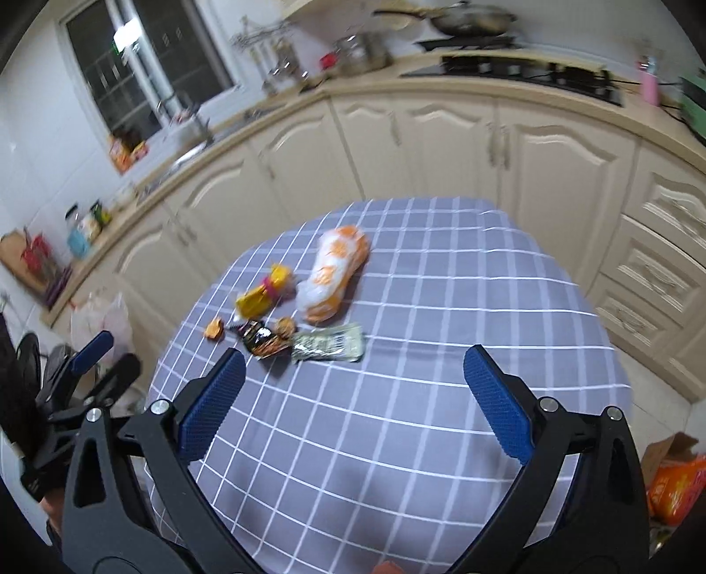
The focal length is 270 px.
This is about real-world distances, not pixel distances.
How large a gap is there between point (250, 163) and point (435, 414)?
3.689 ft

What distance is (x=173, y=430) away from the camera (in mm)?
60

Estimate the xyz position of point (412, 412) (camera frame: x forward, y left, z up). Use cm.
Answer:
(19.6, -4.6, -11.0)

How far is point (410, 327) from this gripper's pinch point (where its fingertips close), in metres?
0.13

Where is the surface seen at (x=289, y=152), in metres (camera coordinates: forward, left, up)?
(1.099, 0.288, 0.541)

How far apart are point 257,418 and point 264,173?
1.07m

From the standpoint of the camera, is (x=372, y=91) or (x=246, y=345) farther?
(x=372, y=91)

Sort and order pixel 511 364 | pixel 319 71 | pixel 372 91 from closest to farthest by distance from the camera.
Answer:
pixel 511 364, pixel 372 91, pixel 319 71

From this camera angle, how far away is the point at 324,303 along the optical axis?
26.7cm

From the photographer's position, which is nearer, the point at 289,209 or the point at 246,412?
the point at 246,412

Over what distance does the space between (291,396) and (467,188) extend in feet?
2.87

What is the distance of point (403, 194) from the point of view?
118.1 centimetres

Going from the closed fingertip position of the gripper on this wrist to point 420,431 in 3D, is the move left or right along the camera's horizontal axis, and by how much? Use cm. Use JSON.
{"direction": "right", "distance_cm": 5.0}

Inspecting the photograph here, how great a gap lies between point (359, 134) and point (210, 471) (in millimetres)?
1242

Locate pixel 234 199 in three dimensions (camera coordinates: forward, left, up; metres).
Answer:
(1.046, 0.506, 0.317)

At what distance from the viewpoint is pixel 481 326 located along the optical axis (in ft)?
0.74

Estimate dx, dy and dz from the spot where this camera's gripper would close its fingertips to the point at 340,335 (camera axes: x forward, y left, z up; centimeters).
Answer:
(13.1, 1.5, -2.3)

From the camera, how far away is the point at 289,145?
108.2 centimetres

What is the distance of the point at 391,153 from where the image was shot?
1.05 metres

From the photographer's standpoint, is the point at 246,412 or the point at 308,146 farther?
the point at 308,146

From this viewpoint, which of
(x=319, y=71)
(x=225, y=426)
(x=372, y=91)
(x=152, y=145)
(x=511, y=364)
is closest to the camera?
(x=511, y=364)

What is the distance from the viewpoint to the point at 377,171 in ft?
3.95

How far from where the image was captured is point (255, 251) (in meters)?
0.42

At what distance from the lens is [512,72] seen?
505 millimetres

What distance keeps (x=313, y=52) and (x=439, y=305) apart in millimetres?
1892

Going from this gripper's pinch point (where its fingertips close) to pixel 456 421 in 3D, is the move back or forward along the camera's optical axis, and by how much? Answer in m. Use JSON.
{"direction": "forward", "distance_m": 0.050}

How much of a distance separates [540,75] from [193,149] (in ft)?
5.27
